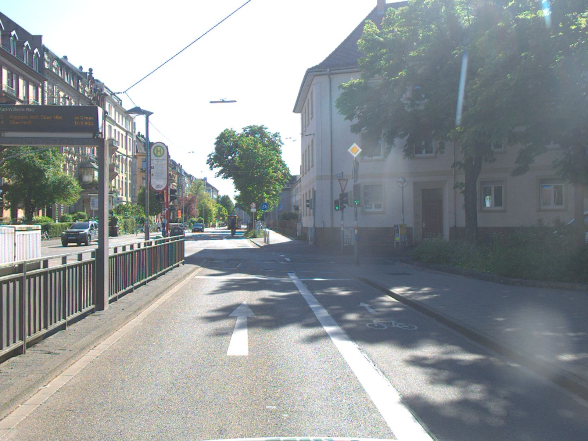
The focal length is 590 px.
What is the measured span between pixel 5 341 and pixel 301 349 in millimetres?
3408

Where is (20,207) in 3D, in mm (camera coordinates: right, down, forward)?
(-25951, -1170, 55813)

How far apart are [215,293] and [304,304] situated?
8.69 ft

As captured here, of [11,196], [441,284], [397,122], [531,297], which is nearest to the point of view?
[531,297]

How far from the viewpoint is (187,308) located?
35.7 feet

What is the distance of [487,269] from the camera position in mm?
15802

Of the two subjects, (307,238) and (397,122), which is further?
(307,238)

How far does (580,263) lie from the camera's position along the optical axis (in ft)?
40.2

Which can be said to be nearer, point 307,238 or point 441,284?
point 441,284

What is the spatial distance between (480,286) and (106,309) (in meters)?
8.02

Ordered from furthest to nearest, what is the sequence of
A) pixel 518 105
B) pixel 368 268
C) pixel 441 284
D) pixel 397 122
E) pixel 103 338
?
pixel 397 122
pixel 368 268
pixel 518 105
pixel 441 284
pixel 103 338

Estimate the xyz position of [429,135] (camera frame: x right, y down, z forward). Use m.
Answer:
(6.93, -4.16, 30.57)

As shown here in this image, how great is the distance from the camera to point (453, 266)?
57.9 feet

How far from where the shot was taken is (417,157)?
114ft

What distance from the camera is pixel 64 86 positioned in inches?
2681

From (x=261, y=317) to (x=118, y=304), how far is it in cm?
263

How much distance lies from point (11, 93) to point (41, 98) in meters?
9.54

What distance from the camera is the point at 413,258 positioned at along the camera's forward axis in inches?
880

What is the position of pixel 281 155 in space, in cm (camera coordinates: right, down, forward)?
(-162, -803, 7670)

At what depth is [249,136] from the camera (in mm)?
76085

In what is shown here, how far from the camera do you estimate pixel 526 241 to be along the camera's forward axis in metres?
16.0

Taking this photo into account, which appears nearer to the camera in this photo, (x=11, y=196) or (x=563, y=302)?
(x=563, y=302)

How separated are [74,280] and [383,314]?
515cm
